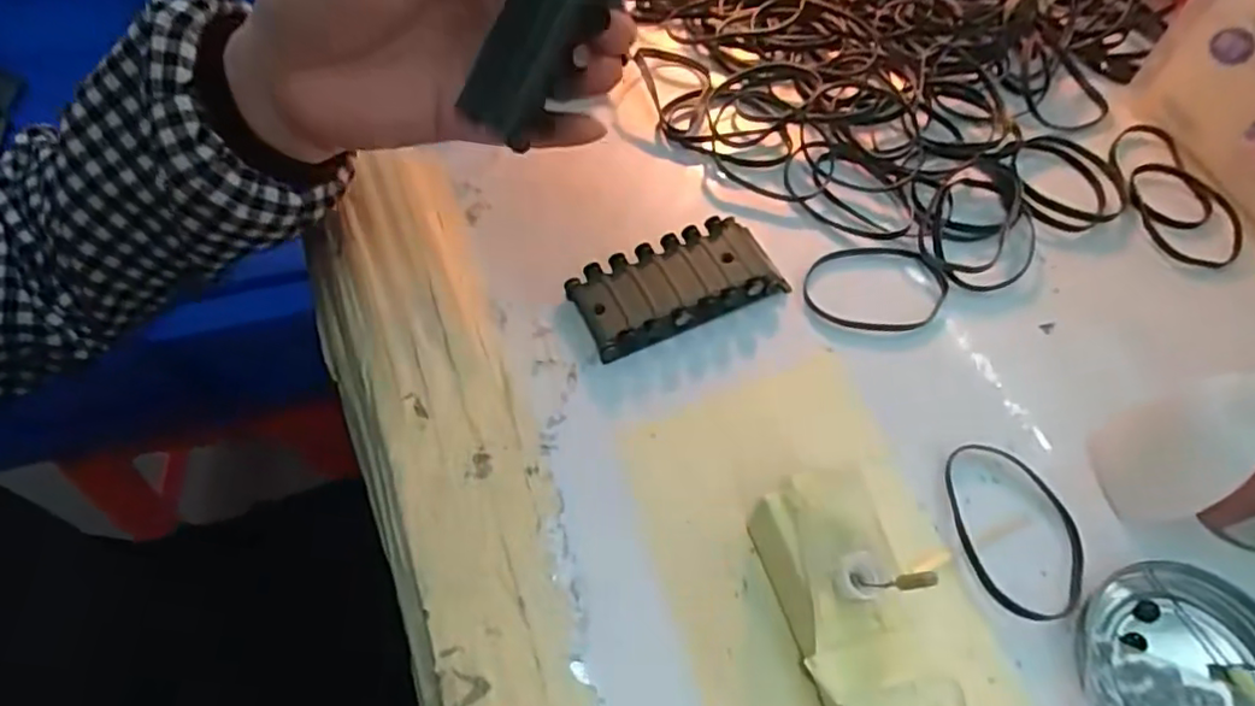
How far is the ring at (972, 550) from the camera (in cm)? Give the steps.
Endpoints: (966, 444), (1064, 618)
Actual size ≈ 7.8 cm
Apparent size = √((1064 − 966)² + (618 − 444)²) = 200 px
Focal length ≈ 730 px
Distance = focal length × actual size ÷ apparent size = 730 × 7.8 ÷ 200 = 28.5 cm
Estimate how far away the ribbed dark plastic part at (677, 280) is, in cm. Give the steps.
Endpoints: (583, 320), (762, 248)
Actual size ≈ 8.8 cm
Apparent size = √((762 − 583)² + (320 − 248)²) = 193 px
Distance = focal length × actual size ÷ apparent size = 730 × 8.8 ÷ 193 = 33.3 cm
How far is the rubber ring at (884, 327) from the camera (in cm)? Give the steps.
Endpoints: (801, 289), (949, 289)
Actual size ≈ 7.0 cm
Apparent size = 949 − 801 = 148 px
Distance = focal length × actual size ÷ apparent size = 730 × 7.0 ÷ 148 = 34.5 cm
